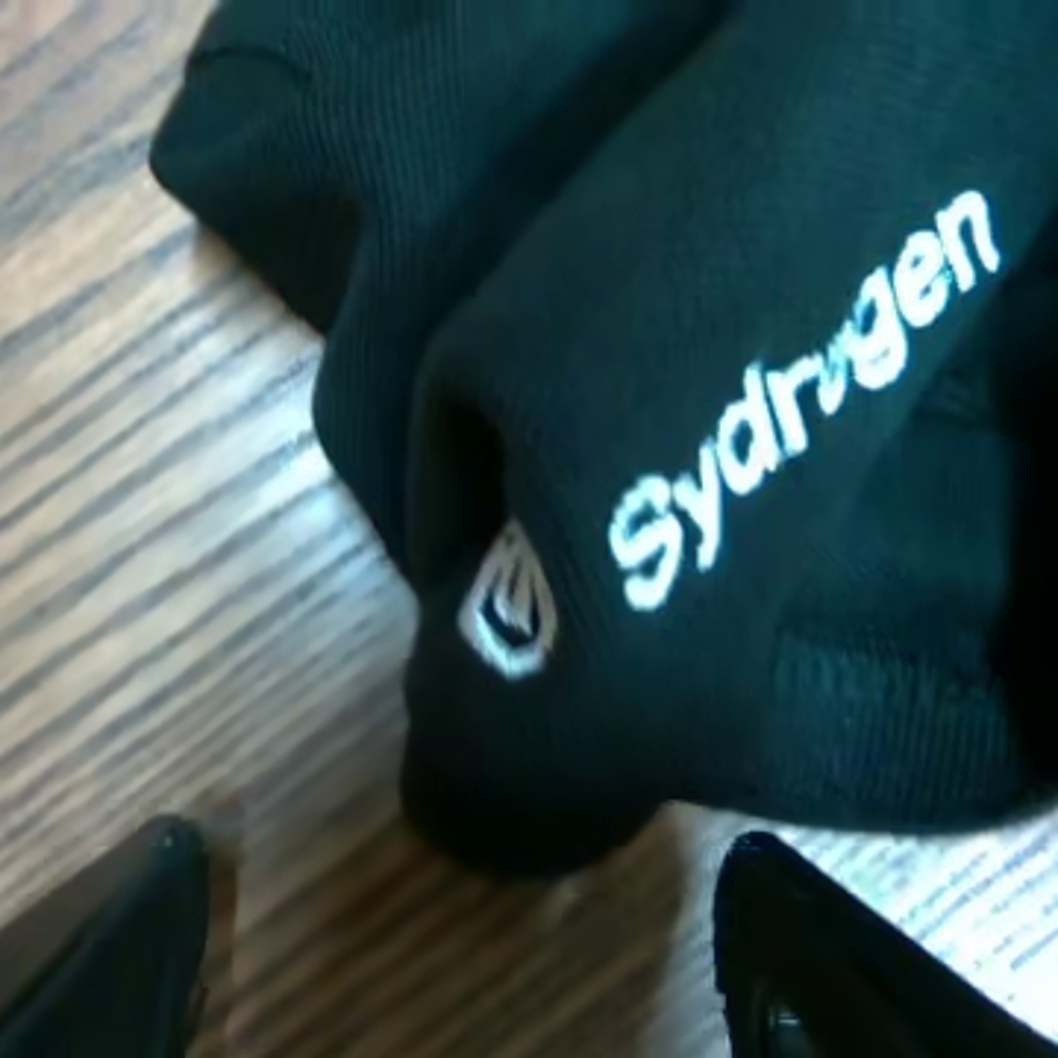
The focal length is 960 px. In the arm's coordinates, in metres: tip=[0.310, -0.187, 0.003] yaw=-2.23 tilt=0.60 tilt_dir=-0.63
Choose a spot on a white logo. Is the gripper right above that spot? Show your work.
White logo: at (509, 615)
Spot straight below the gripper: (464, 849)
Gap right in the picture ≈ 0.004 m
Gap up in the picture ≈ 0.024 m
Picture right, in the arm's axes = (cos(yaw), sin(yaw)) = (cos(-2.23), sin(-2.23)) = (-0.612, -0.790)
Picture up, in the arm's axes = (-sin(yaw), cos(yaw)) = (0.790, -0.612)
Move = gap right * picture right + gap up * picture up = 0.004 * (-0.612, -0.790) + 0.024 * (0.790, -0.612) = (0.017, -0.018) m
New position = tip + move = (0.310, -0.187) + (0.017, -0.018) = (0.327, -0.205) m
Distance to move = sqrt(0.017^2 + (-0.018)^2) = 0.025 m
Lined up (within 0.02 m)? 0.025 >= 0.02, so no
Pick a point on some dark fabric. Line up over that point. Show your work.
Dark fabric: at (856, 310)
Spot straight below the gripper: (464, 849)
Gap right in the picture ≈ 0.032 m
Gap up in the picture ≈ 0.047 m
Picture right, in the arm's axes = (cos(yaw), sin(yaw)) = (cos(-2.23), sin(-2.23)) = (-0.612, -0.790)
Picture up, in the arm's axes = (-sin(yaw), cos(yaw)) = (0.790, -0.612)
Move = gap right * picture right + gap up * picture up = 0.032 * (-0.612, -0.790) + 0.047 * (0.790, -0.612) = (0.018, -0.054) m
New position = tip + move = (0.310, -0.187) + (0.018, -0.054) = (0.328, -0.241) m
Distance to move = sqrt(0.018^2 + (-0.054)^2) = 0.057 m
Already lined up (within 0.02 m)? 0.057 >= 0.02, so no
